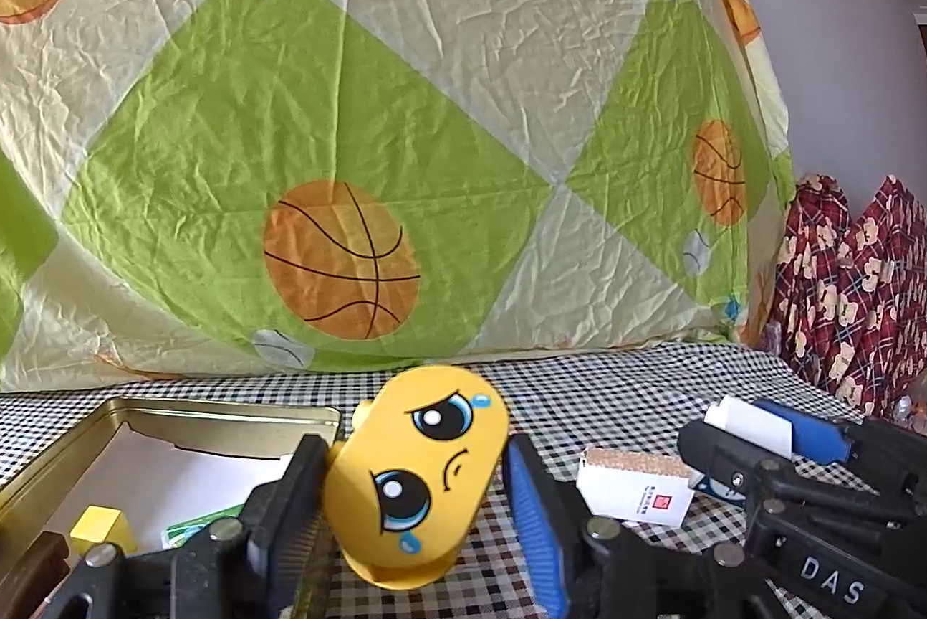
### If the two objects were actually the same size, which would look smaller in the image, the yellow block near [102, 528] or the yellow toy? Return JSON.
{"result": "the yellow block"}

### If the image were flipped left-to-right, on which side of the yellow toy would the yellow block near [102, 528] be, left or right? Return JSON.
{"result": "right"}

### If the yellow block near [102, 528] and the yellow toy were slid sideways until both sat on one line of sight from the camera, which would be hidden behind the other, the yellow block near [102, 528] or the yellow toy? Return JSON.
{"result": "the yellow block"}

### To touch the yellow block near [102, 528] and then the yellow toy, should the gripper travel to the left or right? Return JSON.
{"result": "right"}

